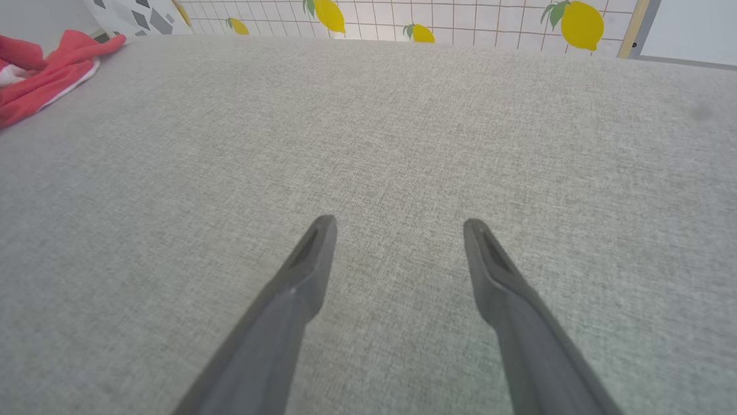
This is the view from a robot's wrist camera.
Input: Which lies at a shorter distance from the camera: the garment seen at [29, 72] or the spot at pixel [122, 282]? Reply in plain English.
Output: I'd say the spot at pixel [122, 282].
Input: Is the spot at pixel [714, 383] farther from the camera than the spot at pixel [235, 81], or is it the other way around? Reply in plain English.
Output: the spot at pixel [235, 81]
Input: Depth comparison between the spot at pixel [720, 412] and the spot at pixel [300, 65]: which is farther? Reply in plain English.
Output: The farther one is the spot at pixel [300, 65].
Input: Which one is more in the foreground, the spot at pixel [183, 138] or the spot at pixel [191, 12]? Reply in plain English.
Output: The spot at pixel [183, 138].
